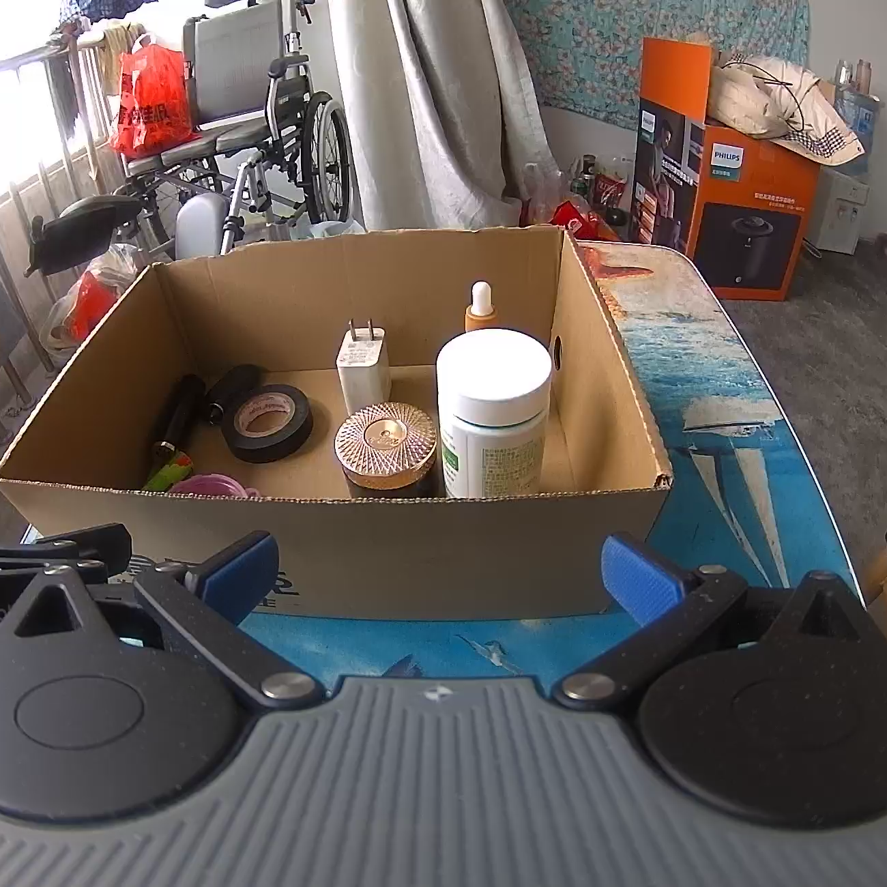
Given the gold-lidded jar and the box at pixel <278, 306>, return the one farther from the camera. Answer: the box
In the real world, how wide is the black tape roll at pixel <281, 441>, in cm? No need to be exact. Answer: about 6 centimeters
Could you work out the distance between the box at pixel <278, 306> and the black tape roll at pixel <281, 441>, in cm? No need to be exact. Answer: about 11 centimeters
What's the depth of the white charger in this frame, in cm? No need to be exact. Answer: about 32 centimeters
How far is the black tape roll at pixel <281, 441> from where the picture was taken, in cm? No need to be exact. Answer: about 32 centimeters
